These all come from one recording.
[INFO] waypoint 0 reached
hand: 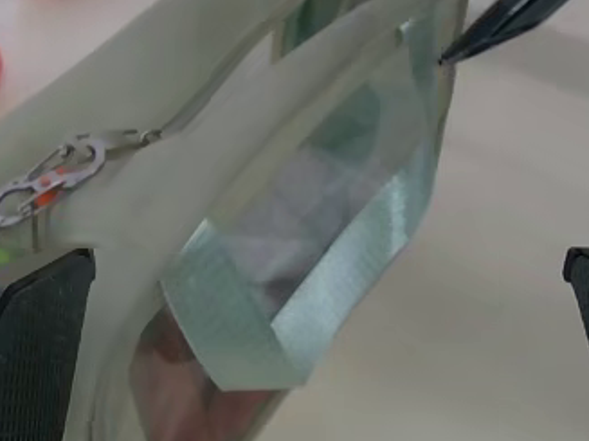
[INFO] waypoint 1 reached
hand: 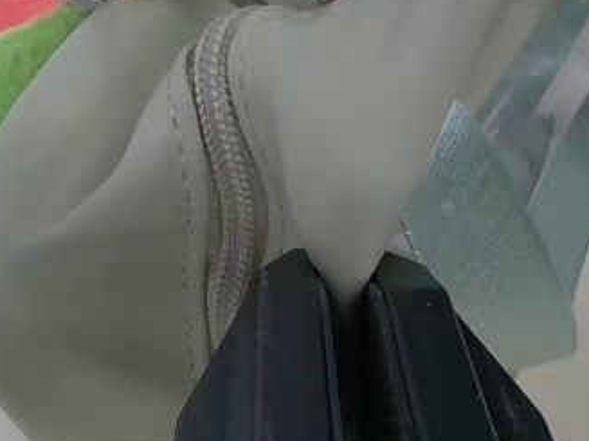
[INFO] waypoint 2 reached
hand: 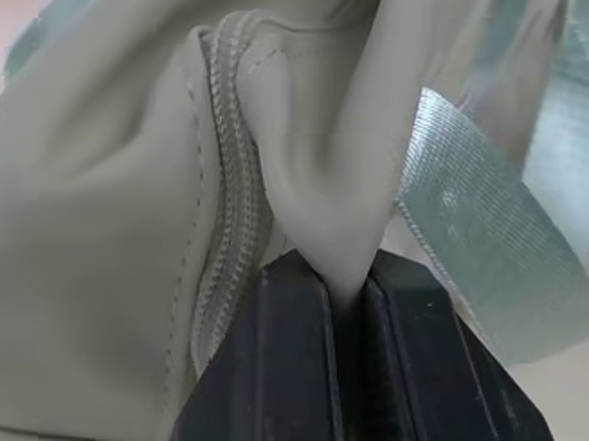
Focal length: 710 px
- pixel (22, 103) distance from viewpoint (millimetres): 111
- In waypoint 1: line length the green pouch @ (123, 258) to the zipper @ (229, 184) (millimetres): 21
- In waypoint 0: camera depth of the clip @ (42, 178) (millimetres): 194
